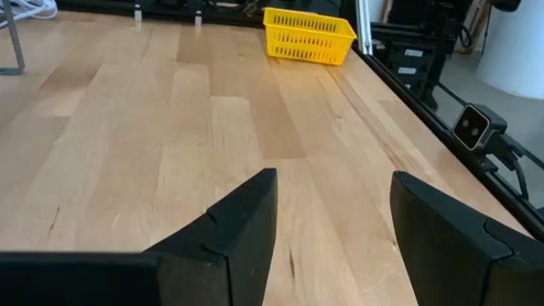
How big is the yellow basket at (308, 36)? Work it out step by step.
True size ≈ 13.9 cm
Edge pixels: (266, 31), (350, 42)
Size in the image = √((350 − 266)² + (42 − 31)²) = 85 px
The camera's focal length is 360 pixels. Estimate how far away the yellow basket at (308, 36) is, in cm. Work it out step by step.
Depth = focal length × true size ÷ size in the image = 360 × 13.9 ÷ 85 = 58.9 cm
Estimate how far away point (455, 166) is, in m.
0.400
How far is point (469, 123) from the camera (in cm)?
42.5
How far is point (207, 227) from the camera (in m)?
0.068
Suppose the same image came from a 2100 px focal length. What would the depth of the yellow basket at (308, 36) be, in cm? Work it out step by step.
Depth = focal length × true size ÷ size in the image = 2100 × 13.9 ÷ 85 = 343.4 cm
